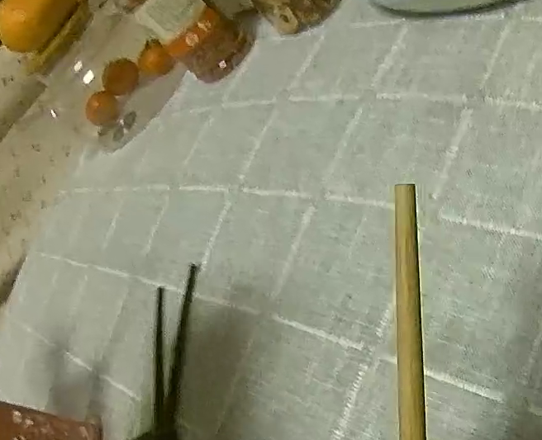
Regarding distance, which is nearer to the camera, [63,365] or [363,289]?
[363,289]

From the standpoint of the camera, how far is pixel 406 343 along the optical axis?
0.12m

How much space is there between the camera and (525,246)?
197 mm

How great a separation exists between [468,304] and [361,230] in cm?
7.2

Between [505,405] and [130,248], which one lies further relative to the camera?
[130,248]

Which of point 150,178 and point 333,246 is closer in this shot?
point 333,246

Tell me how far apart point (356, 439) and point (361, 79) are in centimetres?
21.8

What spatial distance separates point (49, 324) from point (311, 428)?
0.30 meters

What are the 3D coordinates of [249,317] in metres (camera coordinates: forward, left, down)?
(0.274, 0.012, 0.052)

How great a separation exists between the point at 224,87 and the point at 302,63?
7.8 centimetres

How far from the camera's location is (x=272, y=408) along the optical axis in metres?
0.24

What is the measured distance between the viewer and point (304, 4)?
14.74 inches

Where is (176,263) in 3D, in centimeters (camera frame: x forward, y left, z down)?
(33.8, 6.3, 2.6)

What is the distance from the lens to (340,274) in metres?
0.25

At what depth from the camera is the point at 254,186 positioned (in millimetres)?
323

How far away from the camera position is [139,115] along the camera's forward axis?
0.47 meters

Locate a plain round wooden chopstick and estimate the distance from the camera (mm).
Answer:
(410, 340), 121 mm

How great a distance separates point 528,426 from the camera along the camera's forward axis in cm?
16.0
